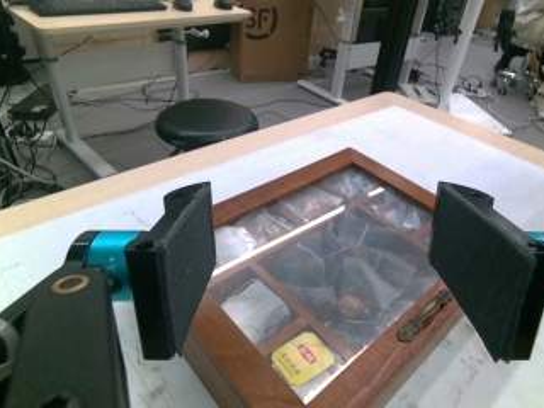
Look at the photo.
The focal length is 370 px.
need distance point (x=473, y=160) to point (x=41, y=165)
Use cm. 173 cm
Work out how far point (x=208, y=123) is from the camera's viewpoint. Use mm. 1106 mm
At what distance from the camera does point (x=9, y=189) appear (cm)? 144 cm
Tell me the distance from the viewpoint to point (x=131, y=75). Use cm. 175 cm
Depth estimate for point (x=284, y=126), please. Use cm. 64 cm
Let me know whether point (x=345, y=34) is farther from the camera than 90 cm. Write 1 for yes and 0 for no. 1
